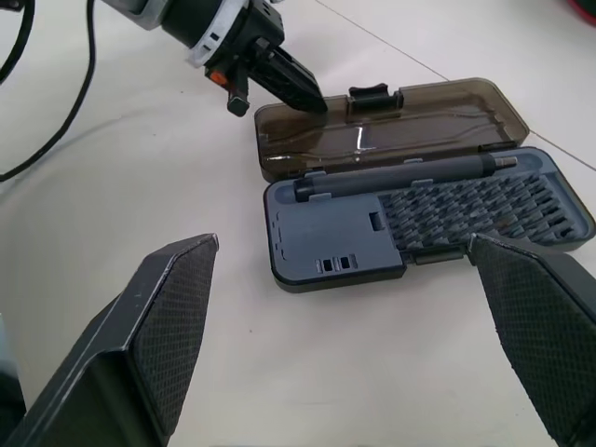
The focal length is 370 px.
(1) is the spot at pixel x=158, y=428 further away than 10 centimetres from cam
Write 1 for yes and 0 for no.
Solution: 0
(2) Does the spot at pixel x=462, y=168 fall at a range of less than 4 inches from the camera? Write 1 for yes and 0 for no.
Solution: 0
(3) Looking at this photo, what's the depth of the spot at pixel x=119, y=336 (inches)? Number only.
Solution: 2.3
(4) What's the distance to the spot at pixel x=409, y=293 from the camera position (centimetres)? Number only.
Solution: 22.7
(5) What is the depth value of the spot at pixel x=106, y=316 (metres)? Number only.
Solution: 0.062
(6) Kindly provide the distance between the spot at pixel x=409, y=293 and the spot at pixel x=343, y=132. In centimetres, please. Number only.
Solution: 14.0
